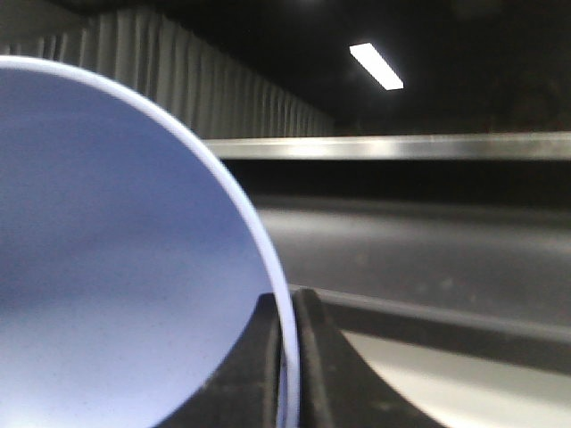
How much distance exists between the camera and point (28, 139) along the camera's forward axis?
0.133m

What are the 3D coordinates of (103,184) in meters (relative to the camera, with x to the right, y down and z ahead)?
(-0.062, -0.007, 0.146)

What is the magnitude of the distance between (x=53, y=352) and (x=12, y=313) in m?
0.020

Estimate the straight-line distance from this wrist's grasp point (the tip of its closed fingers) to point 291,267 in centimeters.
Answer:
25.3

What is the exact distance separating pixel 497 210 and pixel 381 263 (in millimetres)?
99

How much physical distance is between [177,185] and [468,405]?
0.306 metres

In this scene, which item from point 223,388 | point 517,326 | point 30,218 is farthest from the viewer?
point 517,326

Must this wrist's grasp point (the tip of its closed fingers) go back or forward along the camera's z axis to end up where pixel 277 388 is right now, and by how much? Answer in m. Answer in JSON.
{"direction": "back", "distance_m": 0.035}

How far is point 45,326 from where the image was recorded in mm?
154

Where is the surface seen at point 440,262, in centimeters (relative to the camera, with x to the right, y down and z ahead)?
(11.5, 4.4, 33.3)

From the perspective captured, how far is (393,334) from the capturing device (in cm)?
30.7

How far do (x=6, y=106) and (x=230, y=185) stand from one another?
71 mm

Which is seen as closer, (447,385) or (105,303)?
(105,303)

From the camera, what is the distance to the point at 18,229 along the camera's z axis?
149 mm

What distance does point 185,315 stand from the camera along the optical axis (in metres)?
0.150

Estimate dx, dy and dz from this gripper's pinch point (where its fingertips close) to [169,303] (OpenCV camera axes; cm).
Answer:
(-4.2, 0.3, 3.5)

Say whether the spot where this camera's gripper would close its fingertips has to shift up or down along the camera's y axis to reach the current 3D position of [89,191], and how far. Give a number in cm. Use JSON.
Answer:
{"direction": "up", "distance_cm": 3.6}

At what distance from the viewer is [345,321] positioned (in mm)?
322

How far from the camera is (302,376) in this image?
3.32 inches

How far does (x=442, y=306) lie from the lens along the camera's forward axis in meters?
0.307

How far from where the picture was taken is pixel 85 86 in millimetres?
112

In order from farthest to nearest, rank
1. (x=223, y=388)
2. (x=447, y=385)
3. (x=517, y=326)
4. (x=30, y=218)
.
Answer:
(x=447, y=385), (x=517, y=326), (x=30, y=218), (x=223, y=388)

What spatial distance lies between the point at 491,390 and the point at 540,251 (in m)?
0.111

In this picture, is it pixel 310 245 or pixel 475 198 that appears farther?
pixel 310 245

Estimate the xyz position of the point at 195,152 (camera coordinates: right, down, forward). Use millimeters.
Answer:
(-22, -12, 105)

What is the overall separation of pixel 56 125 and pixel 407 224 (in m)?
0.289

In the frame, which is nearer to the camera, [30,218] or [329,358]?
[329,358]
